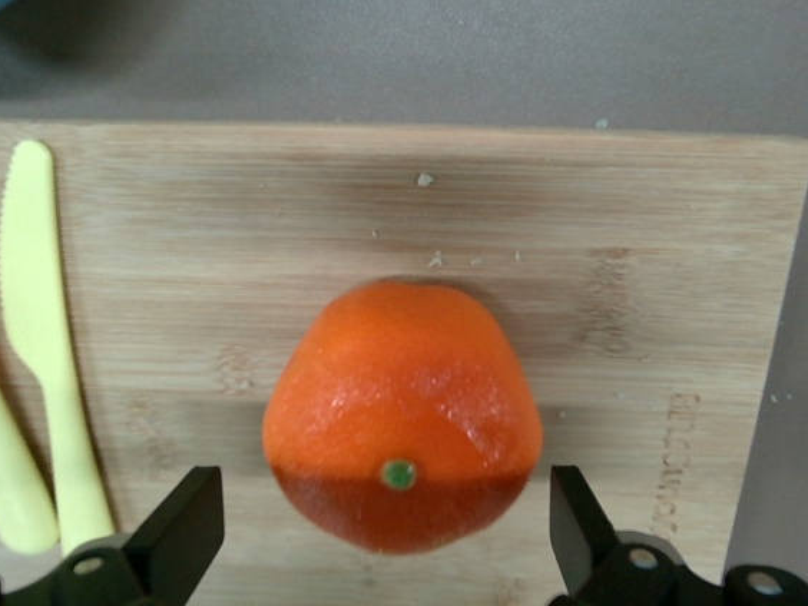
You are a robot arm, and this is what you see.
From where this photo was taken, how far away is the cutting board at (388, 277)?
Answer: Roughly 0.178 m
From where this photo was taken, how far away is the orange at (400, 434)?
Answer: Roughly 0.129 m
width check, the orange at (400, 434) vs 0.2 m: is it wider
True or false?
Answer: False
